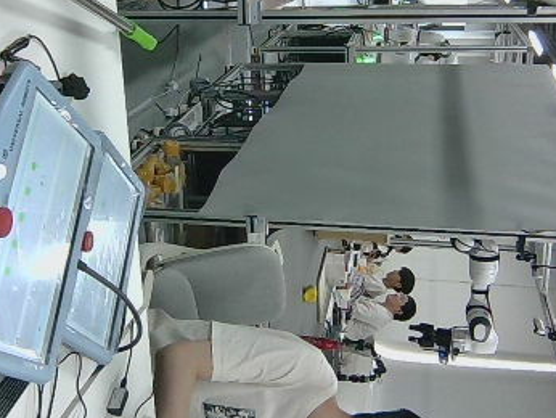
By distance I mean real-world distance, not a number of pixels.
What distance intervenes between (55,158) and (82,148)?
0.075m

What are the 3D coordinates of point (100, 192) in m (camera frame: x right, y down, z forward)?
(-0.237, -0.023, 0.984)

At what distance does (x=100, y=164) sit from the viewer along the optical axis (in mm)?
937

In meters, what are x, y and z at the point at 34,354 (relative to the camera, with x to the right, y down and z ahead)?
(-0.253, 0.151, 0.775)

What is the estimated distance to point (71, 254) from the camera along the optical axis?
85.4 centimetres

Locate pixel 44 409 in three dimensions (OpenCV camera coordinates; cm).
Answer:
(-31.4, 26.8, 100.9)

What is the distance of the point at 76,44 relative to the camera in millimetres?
1032

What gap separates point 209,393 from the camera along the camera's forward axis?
1.568 m

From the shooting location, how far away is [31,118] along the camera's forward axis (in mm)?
750

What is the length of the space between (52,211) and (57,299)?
0.328ft

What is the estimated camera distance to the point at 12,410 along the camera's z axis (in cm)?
89.5

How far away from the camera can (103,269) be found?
1.008m

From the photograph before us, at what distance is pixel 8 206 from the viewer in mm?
706

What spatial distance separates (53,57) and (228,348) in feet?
2.580

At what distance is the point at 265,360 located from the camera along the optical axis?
156.2 cm
